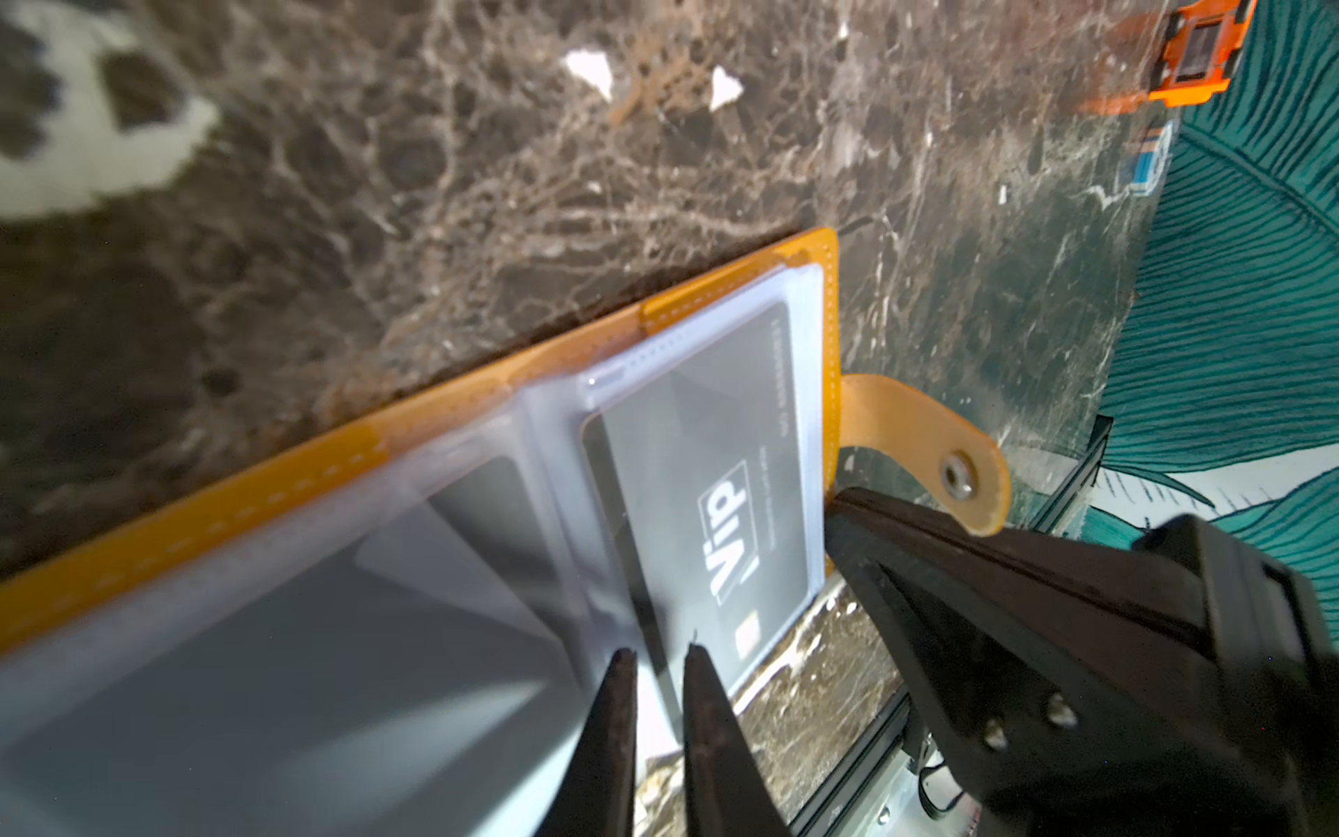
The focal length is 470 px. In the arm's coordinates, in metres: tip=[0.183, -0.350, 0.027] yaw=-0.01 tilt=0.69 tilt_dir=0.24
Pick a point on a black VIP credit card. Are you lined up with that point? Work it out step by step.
Black VIP credit card: at (694, 448)
Spot straight below the gripper: (640, 664)
Gap right in the image ≈ 0.014 m
Gap up in the image ≈ 0.042 m
Image right, in the arm's axes = (cos(yaw), sin(yaw)) = (cos(-0.01), sin(-0.01)) = (1.000, -0.010)
Image up, in the arm's axes = (-sin(yaw), cos(yaw)) = (0.010, 1.000)
Move = gap right · image right + gap up · image up = 0.014 · (1.000, -0.010) + 0.042 · (0.010, 1.000) = (0.014, 0.042) m
Goal = tip + move = (0.183, -0.350) + (0.014, 0.042) = (0.197, -0.308) m
Distance to move = √(0.014² + 0.042²) = 0.044 m
Lined up (within 0.02 m)? 0.044 ≥ 0.02, so no
